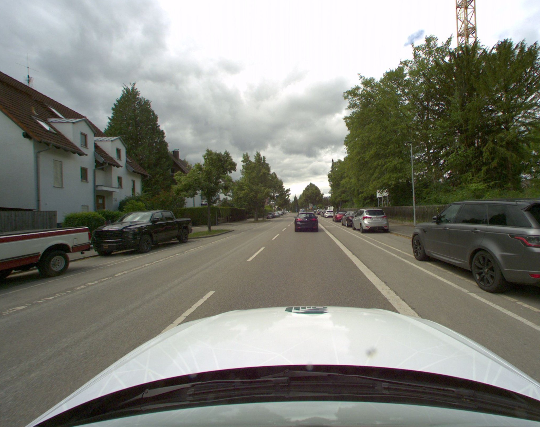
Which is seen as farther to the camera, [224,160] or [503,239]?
[224,160]

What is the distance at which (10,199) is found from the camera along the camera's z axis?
16059 millimetres

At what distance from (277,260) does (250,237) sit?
8175 mm

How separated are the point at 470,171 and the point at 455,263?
513 inches

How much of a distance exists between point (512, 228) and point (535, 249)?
1.45 feet

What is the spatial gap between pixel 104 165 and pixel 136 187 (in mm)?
4240

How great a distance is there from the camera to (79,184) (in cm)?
1950

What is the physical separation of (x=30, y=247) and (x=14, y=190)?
11669 mm

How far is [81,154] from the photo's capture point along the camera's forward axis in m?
18.5

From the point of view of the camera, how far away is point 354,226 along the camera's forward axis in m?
18.6

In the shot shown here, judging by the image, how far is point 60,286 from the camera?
688 centimetres

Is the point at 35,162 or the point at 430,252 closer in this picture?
the point at 430,252

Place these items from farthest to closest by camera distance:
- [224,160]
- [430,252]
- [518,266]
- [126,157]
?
[126,157] → [224,160] → [430,252] → [518,266]

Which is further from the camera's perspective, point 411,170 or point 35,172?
point 411,170

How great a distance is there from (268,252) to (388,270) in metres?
4.46

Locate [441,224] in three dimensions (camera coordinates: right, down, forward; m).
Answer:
(4.25, 0.26, 5.83)

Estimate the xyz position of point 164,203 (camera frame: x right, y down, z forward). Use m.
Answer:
(-8.65, -0.87, 22.81)

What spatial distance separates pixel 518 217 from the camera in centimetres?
376

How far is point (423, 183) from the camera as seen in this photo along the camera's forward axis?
1707 centimetres

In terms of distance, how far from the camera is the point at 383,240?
39.3 feet

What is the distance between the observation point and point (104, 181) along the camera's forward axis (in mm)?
23163

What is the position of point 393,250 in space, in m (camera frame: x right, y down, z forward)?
(4.60, 1.34, 9.01)

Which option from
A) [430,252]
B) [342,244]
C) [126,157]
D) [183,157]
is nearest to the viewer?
[430,252]
